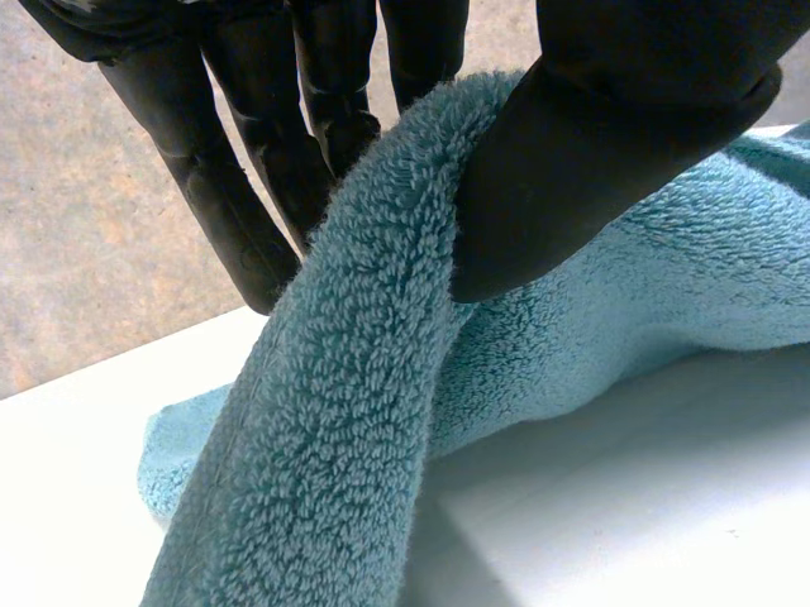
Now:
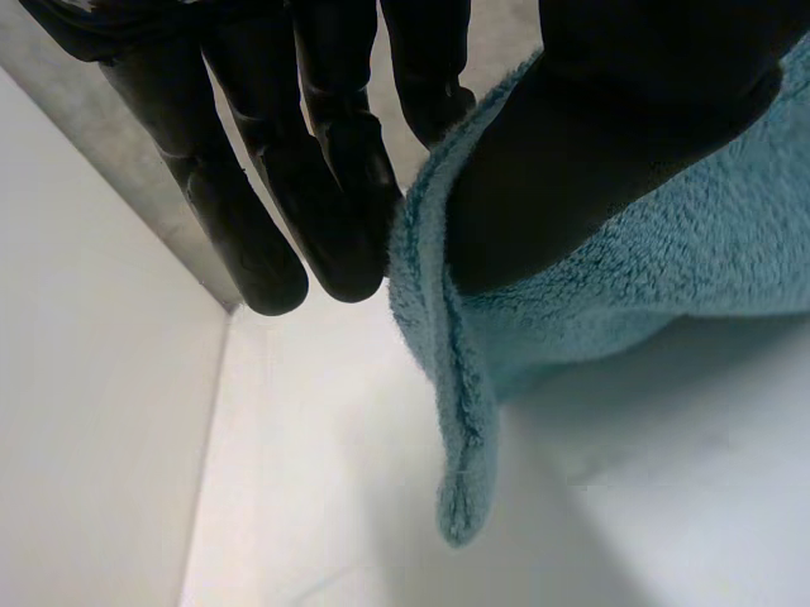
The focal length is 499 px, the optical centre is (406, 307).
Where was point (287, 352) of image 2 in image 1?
out of view
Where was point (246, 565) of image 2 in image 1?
out of view
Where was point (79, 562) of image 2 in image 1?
out of view
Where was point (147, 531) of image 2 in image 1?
out of view
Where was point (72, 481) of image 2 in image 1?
out of view
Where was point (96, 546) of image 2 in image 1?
out of view
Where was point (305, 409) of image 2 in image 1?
out of view
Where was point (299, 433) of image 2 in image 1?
out of view
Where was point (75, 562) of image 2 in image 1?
out of view
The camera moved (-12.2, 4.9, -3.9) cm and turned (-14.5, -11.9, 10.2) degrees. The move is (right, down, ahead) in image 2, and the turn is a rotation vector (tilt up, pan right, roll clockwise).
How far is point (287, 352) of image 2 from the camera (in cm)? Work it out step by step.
In image 1: out of view, so can't triangulate
Depth by eye ≈ 51.9 cm
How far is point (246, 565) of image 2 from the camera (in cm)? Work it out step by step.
In image 1: out of view, so can't triangulate
Depth by eye ≈ 31.4 cm
